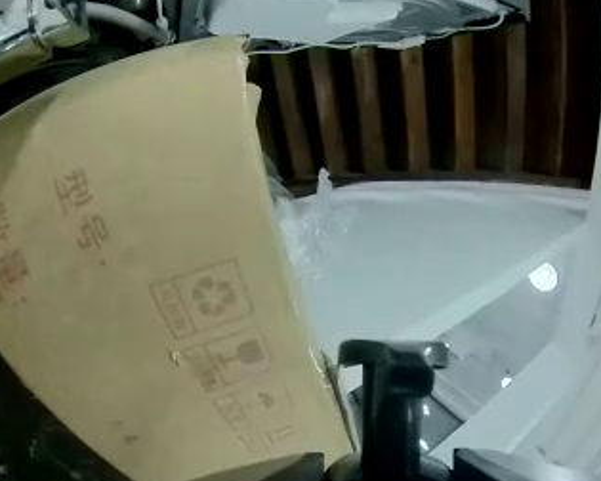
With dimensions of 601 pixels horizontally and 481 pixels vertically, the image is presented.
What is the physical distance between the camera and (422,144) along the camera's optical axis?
161.5cm

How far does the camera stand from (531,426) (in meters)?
0.944

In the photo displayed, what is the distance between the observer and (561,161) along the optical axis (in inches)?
44.67

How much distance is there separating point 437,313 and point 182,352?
2.198 ft

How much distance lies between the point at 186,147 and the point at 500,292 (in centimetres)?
100.0

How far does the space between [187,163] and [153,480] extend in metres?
0.336

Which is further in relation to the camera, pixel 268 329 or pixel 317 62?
pixel 317 62

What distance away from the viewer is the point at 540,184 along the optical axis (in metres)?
1.225

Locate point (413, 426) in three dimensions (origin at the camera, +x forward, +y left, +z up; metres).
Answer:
(0.068, -0.031, -0.055)

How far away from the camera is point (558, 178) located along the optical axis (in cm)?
116.7

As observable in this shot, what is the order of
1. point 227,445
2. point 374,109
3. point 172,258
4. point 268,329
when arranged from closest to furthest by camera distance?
point 172,258
point 268,329
point 227,445
point 374,109

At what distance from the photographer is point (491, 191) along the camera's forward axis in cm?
149.9

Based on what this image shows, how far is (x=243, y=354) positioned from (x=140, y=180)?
158 millimetres

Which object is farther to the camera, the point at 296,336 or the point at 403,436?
the point at 296,336

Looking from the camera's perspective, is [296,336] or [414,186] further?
[414,186]

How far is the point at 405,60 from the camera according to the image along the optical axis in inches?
56.78

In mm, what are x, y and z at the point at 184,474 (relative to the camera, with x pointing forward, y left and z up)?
(271, 156, -256)

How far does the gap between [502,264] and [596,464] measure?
8.214ft

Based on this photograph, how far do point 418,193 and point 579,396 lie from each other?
6.740 feet

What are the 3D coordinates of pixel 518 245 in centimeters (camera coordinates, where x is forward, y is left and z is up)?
(93.5, -84.3, 2.3)

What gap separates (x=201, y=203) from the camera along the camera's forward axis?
216 mm

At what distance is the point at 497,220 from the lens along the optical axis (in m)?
1.207

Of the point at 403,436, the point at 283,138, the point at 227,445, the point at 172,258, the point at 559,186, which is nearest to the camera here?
the point at 403,436
